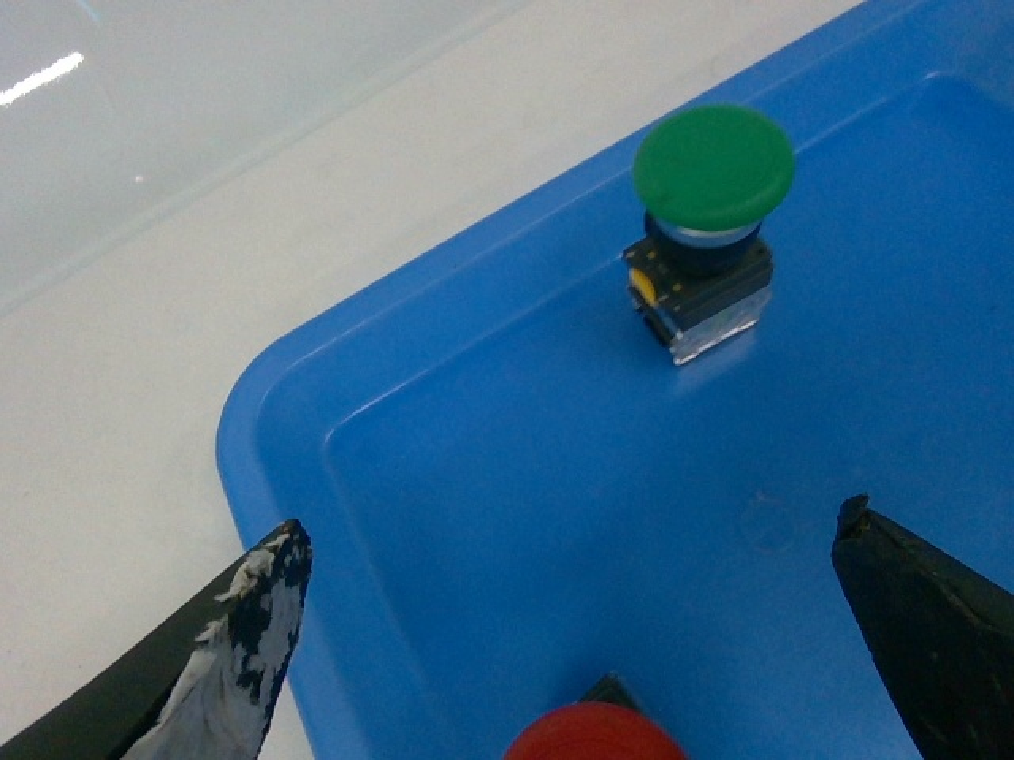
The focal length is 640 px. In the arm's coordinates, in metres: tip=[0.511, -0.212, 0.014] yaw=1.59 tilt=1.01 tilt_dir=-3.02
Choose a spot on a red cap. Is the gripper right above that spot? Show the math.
Red cap: at (594, 733)
Going straight down, the gripper lands at: (613, 623)
Error right in the image ~ -0.002 m
Error up in the image ~ -0.027 m
Image right, in the arm's axes = (cos(yaw), sin(yaw)) = (cos(1.59), sin(1.59)) = (-0.019, 1.000)
Image up, in the arm's axes = (-sin(yaw), cos(yaw)) = (-1.000, -0.019)
Move = error right * image right + error up * image up = -0.002 * (-0.019, 1.000) + (-0.027) * (-1.000, -0.019) = (0.027, -0.001) m
Goal = tip + move = (0.511, -0.212) + (0.027, -0.001) = (0.538, -0.213) m
Distance to move = sqrt(0.027**2 + (-0.001)**2) = 0.027 m
Lined up (within 0.02 m)? 0.027 >= 0.02, so no
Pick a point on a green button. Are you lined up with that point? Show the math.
Green button: at (713, 167)
Going straight down, the gripper lands at: (613, 623)
Error right in the image ~ 0.036 m
Error up in the image ~ 0.093 m
Image right, in the arm's axes = (cos(yaw), sin(yaw)) = (cos(1.59), sin(1.59)) = (-0.019, 1.000)
Image up, in the arm's axes = (-sin(yaw), cos(yaw)) = (-1.000, -0.019)
Move = error right * image right + error up * image up = 0.036 * (-0.019, 1.000) + 0.093 * (-1.000, -0.019) = (-0.094, 0.034) m
Goal = tip + move = (0.511, -0.212) + (-0.094, 0.034) = (0.417, -0.178) m
Distance to move = sqrt((-0.094)**2 + 0.034**2) = 0.100 m
Lined up (within 0.02 m)? 0.100 >= 0.02, so no
